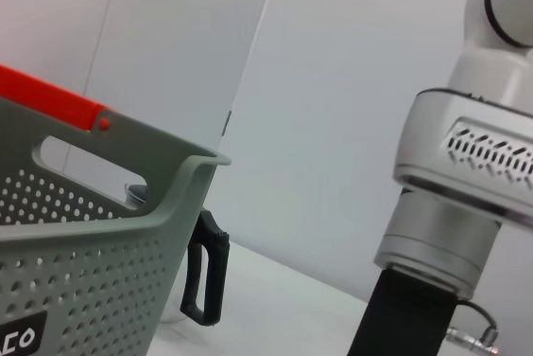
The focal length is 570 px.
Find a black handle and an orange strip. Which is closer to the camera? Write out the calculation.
Black handle: at (210, 237), depth ≈ 53.4 cm
Orange strip: at (7, 82), depth ≈ 46.0 cm
Compare the depths: 46.0 < 53.4
Closer to the camera: orange strip
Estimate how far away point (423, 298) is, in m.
0.31
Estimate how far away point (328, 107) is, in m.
0.92
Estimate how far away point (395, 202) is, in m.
0.89
